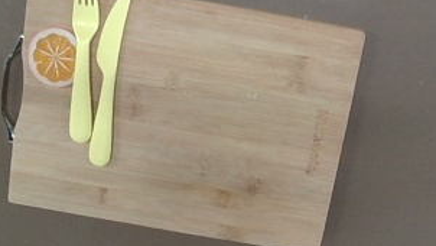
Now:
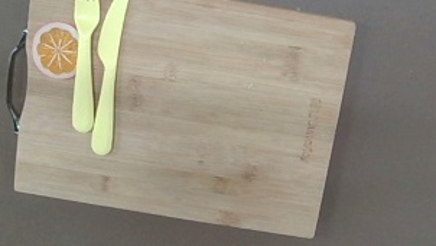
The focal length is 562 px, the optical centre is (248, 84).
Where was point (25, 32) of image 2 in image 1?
[21, 38]
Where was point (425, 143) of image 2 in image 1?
[435, 157]
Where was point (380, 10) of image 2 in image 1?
[390, 19]
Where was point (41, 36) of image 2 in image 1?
[37, 42]
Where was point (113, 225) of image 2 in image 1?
[110, 238]
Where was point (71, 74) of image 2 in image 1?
[68, 82]
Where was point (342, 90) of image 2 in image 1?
[351, 101]
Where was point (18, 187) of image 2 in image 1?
[12, 198]
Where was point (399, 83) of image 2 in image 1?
[409, 94]
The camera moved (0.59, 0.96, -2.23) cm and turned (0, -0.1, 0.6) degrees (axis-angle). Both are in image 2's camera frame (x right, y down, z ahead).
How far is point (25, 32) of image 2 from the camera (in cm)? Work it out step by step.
Same point in image 1: (21, 38)
Lens distortion: small
Corrected for the turn = (21, 38) rotated by (0, 0.1, -0.6) degrees = (22, 40)
Shift in y = 40 - 32 = 8 px, too small to triangulate
Depth by eye ≈ 58.0 cm
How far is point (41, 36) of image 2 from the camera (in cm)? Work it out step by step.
Same point in image 1: (37, 42)
Lens distortion: small
Corrected for the turn = (37, 42) rotated by (0, 0.1, -0.6) degrees = (38, 44)
Shift in y = 44 - 36 = 8 px, too small to triangulate
Depth by eye ≈ 56.9 cm
